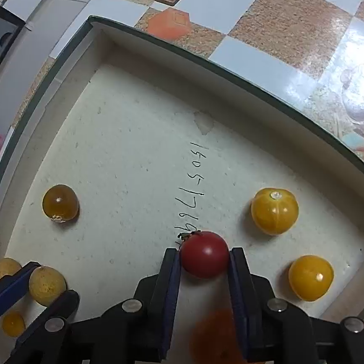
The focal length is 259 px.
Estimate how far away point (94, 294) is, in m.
0.146
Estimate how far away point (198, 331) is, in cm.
11.2
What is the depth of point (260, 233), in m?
0.127
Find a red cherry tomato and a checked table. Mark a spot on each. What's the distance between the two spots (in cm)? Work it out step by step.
Red cherry tomato: pixel (205, 255), depth ≈ 11.3 cm
Checked table: pixel (293, 10), depth ≈ 13.0 cm
Difference in the image plane ≈ 15.6 cm
Depth difference = 13.0 − 11.3 = 1.7 cm
Distance = √(difference in the image plane² + depth difference²) = √(15.6² + 1.7²) = 15.7 cm
